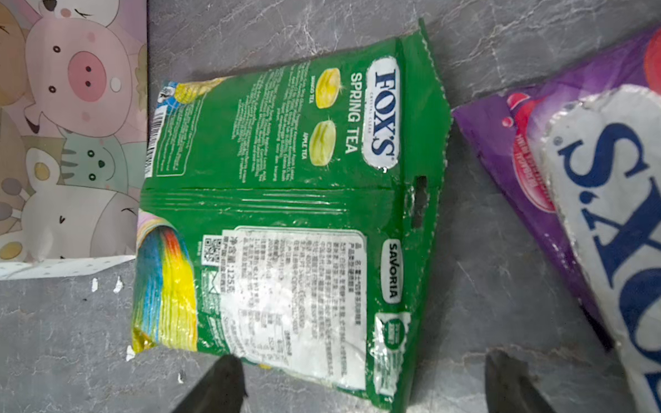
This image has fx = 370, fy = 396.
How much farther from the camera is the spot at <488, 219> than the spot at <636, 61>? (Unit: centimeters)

~4.1 cm

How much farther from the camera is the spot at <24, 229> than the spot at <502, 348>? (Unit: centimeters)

~6.6 cm

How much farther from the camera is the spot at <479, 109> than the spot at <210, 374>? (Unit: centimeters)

~3.9 cm

